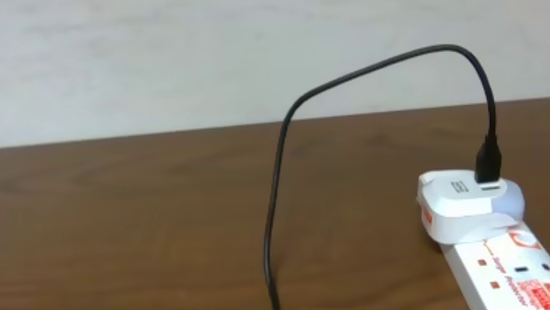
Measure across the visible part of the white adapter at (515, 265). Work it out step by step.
True size ~ 6.3 cm
Opposite edges: (464, 292), (545, 250)
Size in pixels = sqrt((545 - 464)**2 + (292 - 250)**2) = 91 px
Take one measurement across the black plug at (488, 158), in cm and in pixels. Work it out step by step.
True size ~ 3.4 cm
Opposite edges: (488, 133), (488, 182)
Size in pixels = 182 - 133 = 49 px
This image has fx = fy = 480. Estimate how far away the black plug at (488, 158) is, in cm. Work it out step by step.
Distance = focal length * true size / size in pixels = 480 * 3.4 / 49 = 33.3 cm
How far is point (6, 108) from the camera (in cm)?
59.0
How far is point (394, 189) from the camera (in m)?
0.452
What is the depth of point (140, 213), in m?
0.462
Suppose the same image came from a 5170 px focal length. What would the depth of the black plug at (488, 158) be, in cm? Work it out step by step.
Distance = focal length * true size / size in pixels = 5170 * 3.4 / 49 = 358.7 cm
